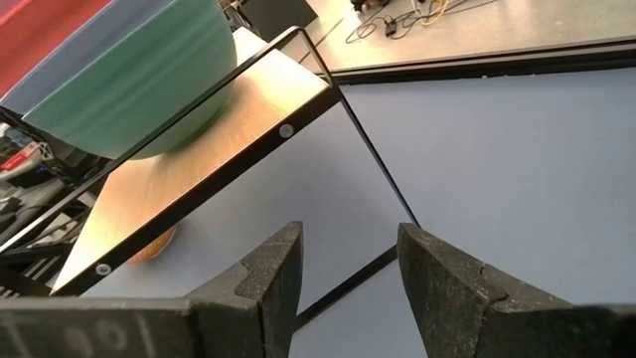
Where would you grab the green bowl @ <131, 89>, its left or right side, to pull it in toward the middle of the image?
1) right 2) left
1)
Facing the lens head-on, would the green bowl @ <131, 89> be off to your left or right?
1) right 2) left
1)
